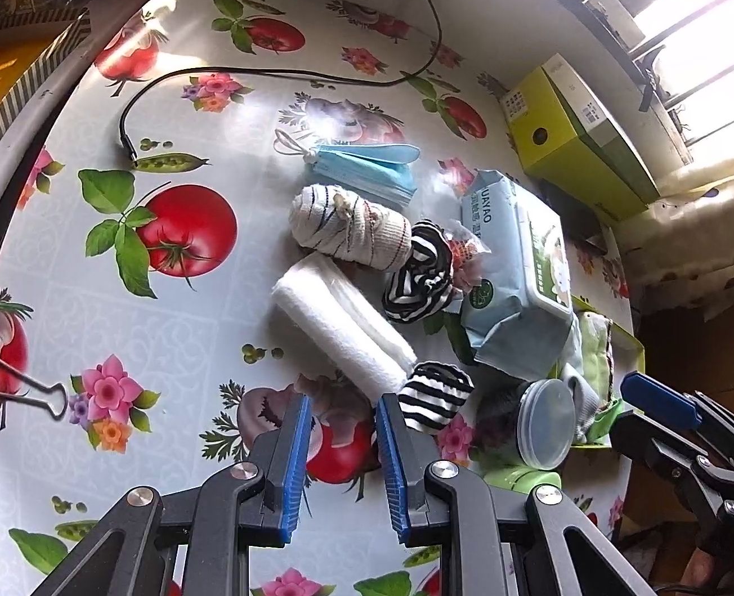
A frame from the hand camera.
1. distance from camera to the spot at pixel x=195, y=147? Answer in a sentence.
I'd estimate 216 millimeters.
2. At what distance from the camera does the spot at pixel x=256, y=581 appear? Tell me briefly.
159 millimeters or so.
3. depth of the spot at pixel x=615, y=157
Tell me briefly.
Looks like 343 millimeters.
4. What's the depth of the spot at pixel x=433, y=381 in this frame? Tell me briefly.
Roughly 216 millimeters.
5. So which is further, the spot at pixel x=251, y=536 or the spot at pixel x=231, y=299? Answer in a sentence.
That's the spot at pixel x=231, y=299.
